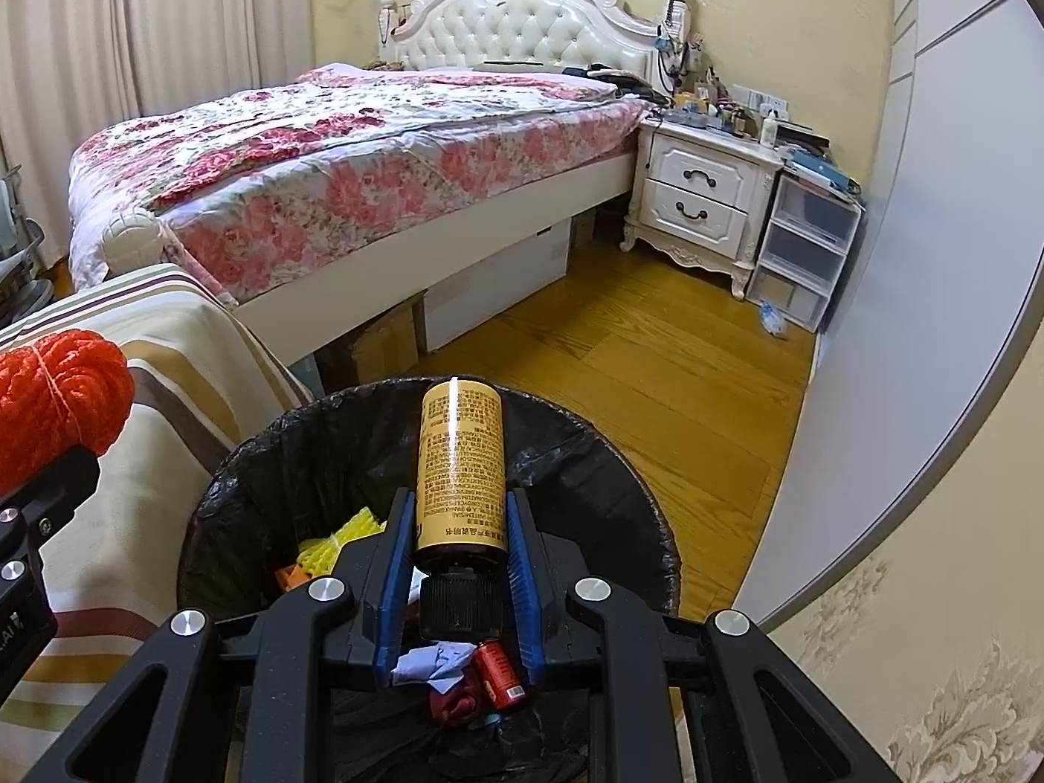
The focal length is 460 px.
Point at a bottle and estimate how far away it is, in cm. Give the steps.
Position in the image: (462, 468)
Endpoints: (416, 510), (505, 509)
Size in the image = sqrt((505 - 416)^2 + (510 - 509)^2) = 89 px
True size ≈ 2.2 cm
Depth = focal length * true size / size in the image = 460 * 2.2 / 89 = 11.4 cm
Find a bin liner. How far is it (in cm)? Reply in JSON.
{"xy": [334, 455], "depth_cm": 31.5}
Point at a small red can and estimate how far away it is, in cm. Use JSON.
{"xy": [496, 670], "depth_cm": 25.6}
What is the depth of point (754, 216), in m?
1.265
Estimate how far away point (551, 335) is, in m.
1.305
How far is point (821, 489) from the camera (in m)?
0.549
